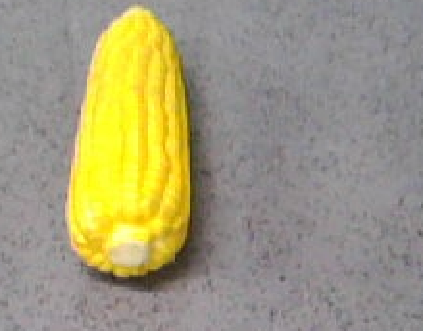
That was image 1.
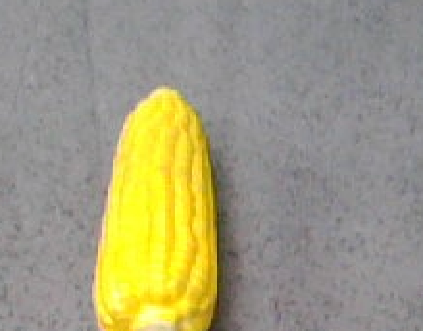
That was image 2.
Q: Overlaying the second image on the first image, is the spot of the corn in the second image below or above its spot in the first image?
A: below
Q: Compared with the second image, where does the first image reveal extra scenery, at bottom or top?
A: bottom
